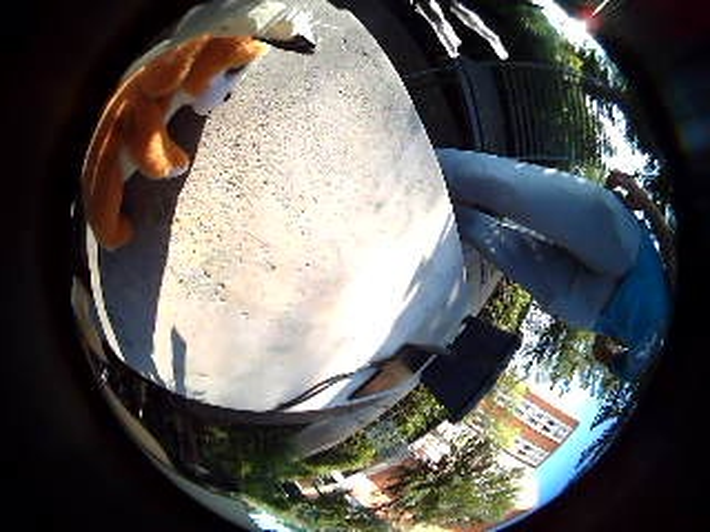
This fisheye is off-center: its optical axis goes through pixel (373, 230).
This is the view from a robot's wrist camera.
[request] I want to know how far the point at (504, 280) is from the camera.
[reply] Approx. 353.0 cm
[request] Check whether the distance from the camera to the point at (322, 269) exceeds 14 cm. True or false?
[reply] True
[request] When you look at this picture and think about how far things are from the camera, which would you say is nearer, the point at (322, 318) or the point at (256, 333)?
[reply] The point at (256, 333)
[request] So which is further, the point at (258, 236) or the point at (438, 134)?
[reply] The point at (438, 134)
[request] Find the distance between the point at (333, 391) and the camera.
[reply] Approx. 30.7 cm
[request] How far off is the point at (256, 333) from the point at (322, 318)?
[reply] Approx. 8.6 cm
